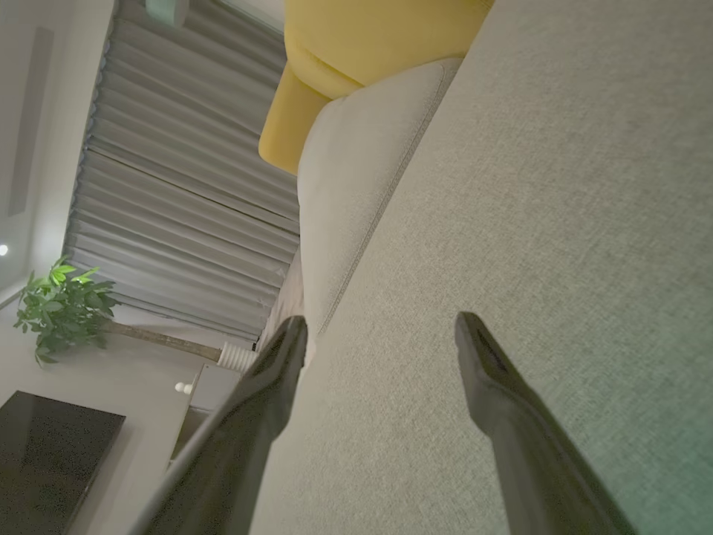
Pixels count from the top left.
In this image, the depth of pixel 564,239 is roughly 0.16 m.
Of pixel 40,198 and pixel 1,113, the lower depth value goes to pixel 1,113.
In this image, the depth of pixel 89,151 is roughly 3.36 m.
Seen from the camera, pixel 127,126 lies at a depth of 3.33 m.
Between pixel 691,215 and pixel 206,45, the greater distance from the camera belongs to pixel 206,45.
